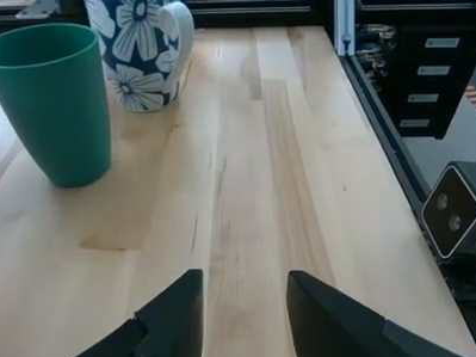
Which way, rightward or leftward in the camera's view, must the flowered mug at <138, 48> be slid to knock into the black frame rail at <399, 142>?
1) leftward
2) rightward

2

If you had to nudge the flowered mug at <138, 48> out of the gripper's reach, which direction, right or left, in the camera frame would you nudge it?
1) right
2) left

2

If the camera pans steadily, which direction, left or right, makes the black frame rail at <399, 142> drop out of view soonest?
1) right
2) left

2

